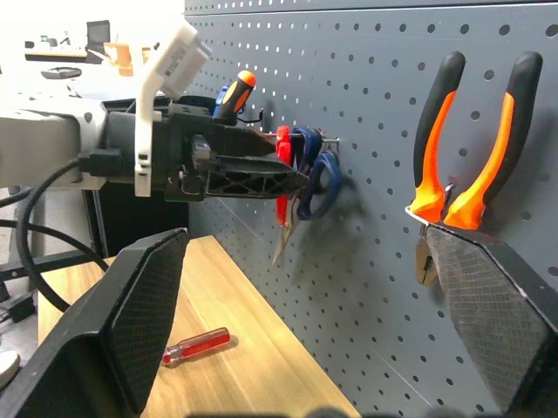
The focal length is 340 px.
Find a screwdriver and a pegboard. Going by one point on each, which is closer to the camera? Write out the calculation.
Screwdriver: at (237, 95), depth ≈ 38.4 cm
Pegboard: at (347, 73), depth ≈ 30.0 cm
Comparison: 30.0 < 38.4
Answer: pegboard
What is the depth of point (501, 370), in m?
0.07
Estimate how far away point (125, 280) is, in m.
0.07
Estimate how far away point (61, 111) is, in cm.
23.7
